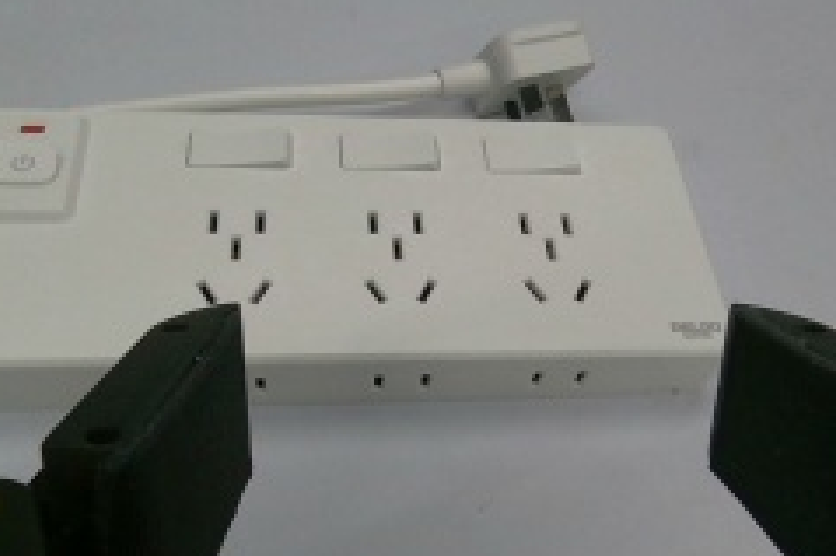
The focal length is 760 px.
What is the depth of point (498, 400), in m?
0.219
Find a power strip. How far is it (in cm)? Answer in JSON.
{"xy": [452, 257], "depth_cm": 21.3}
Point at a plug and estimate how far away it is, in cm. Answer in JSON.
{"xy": [536, 57], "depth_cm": 24.5}
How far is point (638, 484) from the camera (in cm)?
21.2
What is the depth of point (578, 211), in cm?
22.6
